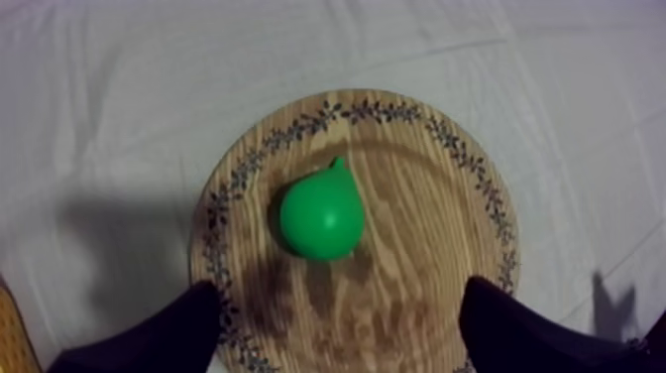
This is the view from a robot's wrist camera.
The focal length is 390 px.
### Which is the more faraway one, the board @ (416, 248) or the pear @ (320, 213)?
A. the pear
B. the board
B

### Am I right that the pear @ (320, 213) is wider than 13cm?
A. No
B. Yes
A

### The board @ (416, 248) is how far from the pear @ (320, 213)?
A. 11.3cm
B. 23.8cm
A

